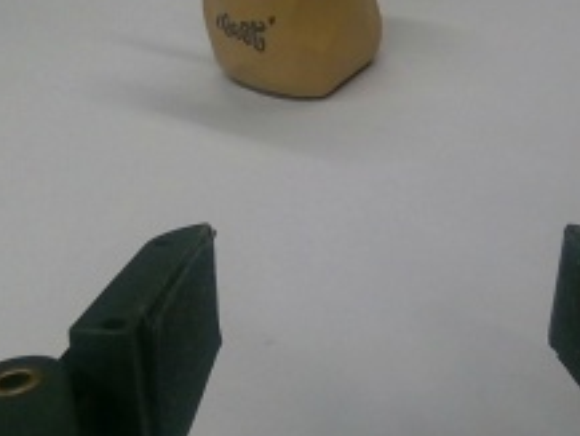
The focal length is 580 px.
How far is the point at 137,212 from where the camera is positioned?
9.02 inches

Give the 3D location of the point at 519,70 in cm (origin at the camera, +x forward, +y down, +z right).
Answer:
(26.3, -6.8, 10.6)

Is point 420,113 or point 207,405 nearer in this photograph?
point 207,405

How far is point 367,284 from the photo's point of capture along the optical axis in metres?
0.181

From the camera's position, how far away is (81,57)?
35.2 cm

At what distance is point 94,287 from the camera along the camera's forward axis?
202 mm

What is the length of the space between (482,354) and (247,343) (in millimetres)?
67

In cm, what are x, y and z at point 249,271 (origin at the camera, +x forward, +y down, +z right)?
(19.5, 1.8, -1.3)

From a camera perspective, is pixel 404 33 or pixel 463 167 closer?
pixel 463 167

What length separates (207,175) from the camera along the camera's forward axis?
241 millimetres

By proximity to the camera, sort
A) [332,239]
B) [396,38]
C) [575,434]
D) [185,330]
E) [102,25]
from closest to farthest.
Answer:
[185,330], [575,434], [332,239], [396,38], [102,25]

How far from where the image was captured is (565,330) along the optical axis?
3.64 inches

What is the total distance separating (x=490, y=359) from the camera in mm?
152

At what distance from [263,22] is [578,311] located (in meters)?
0.196

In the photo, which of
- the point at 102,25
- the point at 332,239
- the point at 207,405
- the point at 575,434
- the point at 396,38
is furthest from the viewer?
the point at 102,25

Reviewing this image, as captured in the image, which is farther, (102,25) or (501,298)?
(102,25)

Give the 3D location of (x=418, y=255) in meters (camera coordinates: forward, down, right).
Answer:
(0.186, 0.012, 0.042)

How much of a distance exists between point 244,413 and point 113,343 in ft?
0.303

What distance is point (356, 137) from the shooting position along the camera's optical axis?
0.243 meters

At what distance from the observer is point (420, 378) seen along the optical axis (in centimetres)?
15.2

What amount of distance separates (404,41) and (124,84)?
0.149 meters

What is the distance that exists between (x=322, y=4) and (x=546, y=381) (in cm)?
17.3

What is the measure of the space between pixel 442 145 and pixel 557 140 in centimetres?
4.4
